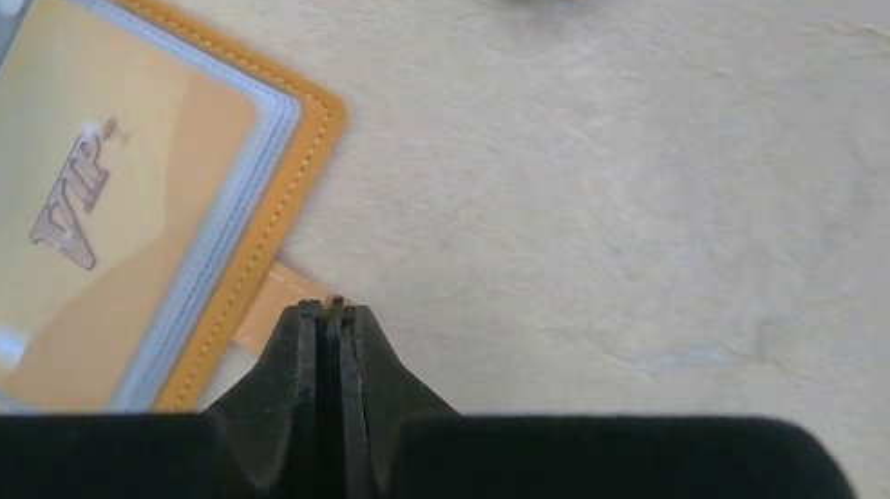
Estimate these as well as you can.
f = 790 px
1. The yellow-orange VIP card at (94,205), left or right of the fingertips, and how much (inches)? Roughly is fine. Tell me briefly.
Best guess: 2 inches left.
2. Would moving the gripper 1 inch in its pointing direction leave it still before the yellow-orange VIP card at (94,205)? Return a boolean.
true
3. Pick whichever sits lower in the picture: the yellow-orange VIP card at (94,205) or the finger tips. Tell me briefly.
In the picture, the finger tips appear lower than the yellow-orange VIP card at (94,205).
